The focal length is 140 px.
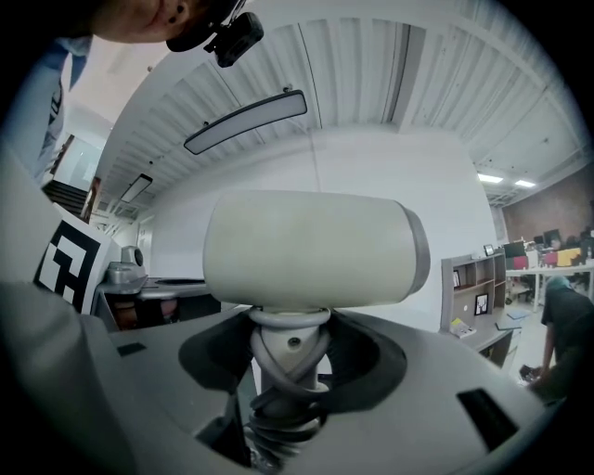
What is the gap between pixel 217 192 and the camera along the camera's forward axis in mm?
1559

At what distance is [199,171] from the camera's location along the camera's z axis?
5.881ft

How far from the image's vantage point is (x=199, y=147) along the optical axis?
104.1 centimetres

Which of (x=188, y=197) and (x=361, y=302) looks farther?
(x=188, y=197)

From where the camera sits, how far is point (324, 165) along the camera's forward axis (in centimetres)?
123.1

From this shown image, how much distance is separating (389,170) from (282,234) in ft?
4.708

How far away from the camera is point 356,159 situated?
45.52 inches

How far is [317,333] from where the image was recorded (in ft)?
0.232

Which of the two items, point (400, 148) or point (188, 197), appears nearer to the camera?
point (400, 148)

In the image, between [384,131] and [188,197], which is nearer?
[384,131]

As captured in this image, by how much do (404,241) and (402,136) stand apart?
177.9cm

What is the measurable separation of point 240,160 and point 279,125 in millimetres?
631

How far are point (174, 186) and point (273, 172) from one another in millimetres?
2059

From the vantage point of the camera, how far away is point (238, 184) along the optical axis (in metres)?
1.483

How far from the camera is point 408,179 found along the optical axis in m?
0.995

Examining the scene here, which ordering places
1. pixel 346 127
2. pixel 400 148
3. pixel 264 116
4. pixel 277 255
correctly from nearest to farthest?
pixel 277 255 → pixel 264 116 → pixel 400 148 → pixel 346 127

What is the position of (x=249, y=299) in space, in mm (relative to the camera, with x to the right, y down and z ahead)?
(-24, 31, 65)

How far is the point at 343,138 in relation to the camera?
1.226 metres

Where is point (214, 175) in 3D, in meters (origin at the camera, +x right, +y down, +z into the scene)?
(-1.094, -0.820, 1.637)

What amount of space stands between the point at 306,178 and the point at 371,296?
1328 mm

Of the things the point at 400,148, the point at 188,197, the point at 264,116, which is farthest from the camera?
the point at 188,197

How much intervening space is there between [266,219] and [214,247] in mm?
28

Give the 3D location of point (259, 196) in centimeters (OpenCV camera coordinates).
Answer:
(-1.9, -2.1, 6.9)
